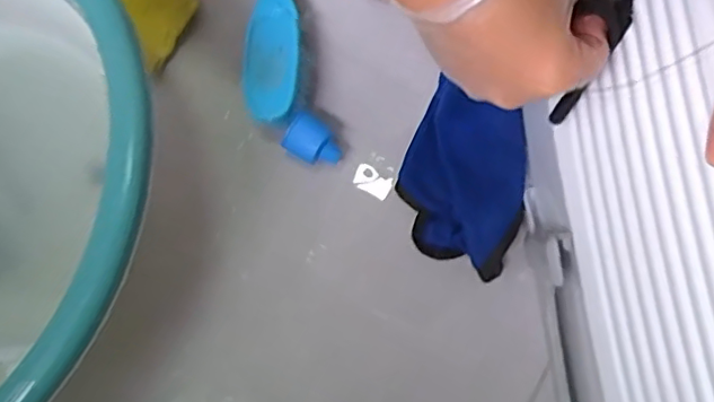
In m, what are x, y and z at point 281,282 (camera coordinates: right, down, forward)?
(-0.053, 0.057, 0.465)

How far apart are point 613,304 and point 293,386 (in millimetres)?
222

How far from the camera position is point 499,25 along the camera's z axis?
0.872 feet

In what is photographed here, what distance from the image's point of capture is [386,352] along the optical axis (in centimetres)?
44.8

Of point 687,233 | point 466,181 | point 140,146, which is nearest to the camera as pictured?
point 687,233

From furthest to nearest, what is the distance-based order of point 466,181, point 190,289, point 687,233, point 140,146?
point 190,289 → point 466,181 → point 140,146 → point 687,233

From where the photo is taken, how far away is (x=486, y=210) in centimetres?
42.1

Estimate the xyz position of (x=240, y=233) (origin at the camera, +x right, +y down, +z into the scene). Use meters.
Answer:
(-0.084, 0.022, 0.476)

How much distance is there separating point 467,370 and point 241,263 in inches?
6.89

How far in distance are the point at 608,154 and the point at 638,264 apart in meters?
0.058

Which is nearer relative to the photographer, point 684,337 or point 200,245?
point 684,337

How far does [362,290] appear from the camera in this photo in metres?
0.455

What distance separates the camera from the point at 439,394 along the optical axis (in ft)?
1.444

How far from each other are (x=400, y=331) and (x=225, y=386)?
123 mm

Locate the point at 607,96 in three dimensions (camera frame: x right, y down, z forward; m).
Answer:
(0.132, -0.055, 0.324)

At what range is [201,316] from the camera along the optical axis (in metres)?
0.463

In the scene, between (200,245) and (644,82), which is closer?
(644,82)

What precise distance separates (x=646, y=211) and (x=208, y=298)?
30.0 cm

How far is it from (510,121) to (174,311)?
0.880ft

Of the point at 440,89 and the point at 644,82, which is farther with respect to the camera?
the point at 440,89

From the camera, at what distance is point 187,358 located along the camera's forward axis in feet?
1.493

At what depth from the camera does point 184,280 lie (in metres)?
0.471

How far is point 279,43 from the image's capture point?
17.82 inches
